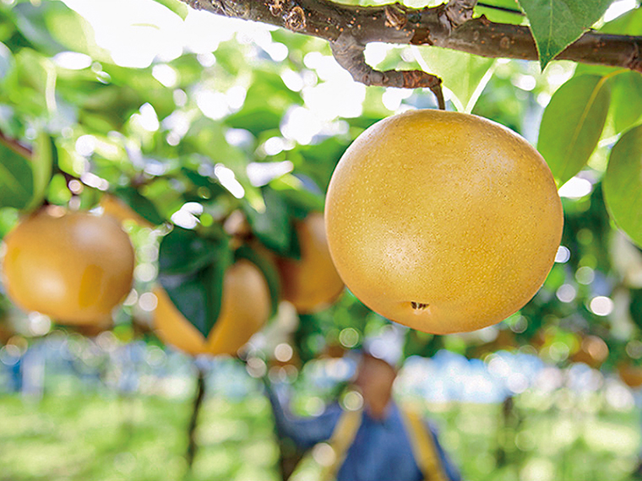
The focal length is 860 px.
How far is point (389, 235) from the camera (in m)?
0.363
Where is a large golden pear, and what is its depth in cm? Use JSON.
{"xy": [442, 219], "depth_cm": 36.0}
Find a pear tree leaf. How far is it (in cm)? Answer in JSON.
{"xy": [573, 125], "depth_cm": 45.6}
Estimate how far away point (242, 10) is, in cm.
35.1
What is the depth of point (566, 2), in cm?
34.2
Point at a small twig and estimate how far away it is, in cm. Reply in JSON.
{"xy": [378, 78], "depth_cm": 37.7}
